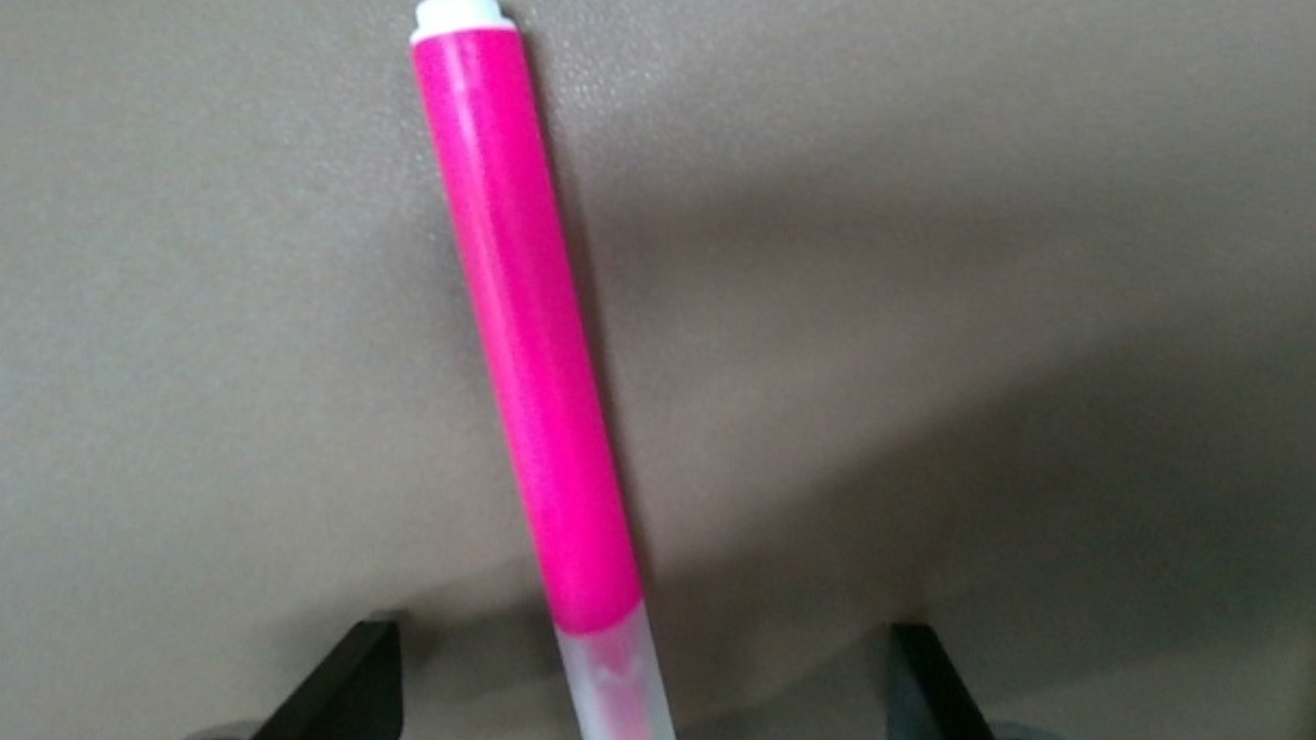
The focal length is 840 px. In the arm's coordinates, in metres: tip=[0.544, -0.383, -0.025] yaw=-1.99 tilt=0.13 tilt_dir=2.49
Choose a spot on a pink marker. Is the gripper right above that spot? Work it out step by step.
Pink marker: pixel (468, 48)
Spot straight below the gripper: (646, 644)
Gap right in the picture ≈ -0.019 m
Gap up in the picture ≈ 0.109 m
Picture right, in the arm's axes = (cos(yaw), sin(yaw)) = (cos(-1.99), sin(-1.99)) = (-0.407, -0.913)
Picture up, in the arm's axes = (-sin(yaw), cos(yaw)) = (0.913, -0.407)
Move = gap right × picture right + gap up × picture up = -0.019 × (-0.407, -0.913) + 0.109 × (0.913, -0.407) = (0.107, -0.027) m
Goal = tip + move = (0.544, -0.383) + (0.107, -0.027) = (0.651, -0.410) m
Distance to move = √(0.107² + (-0.027)²) = 0.110 m
Lined up (within 0.02 m)? 0.110 ≥ 0.02, so no
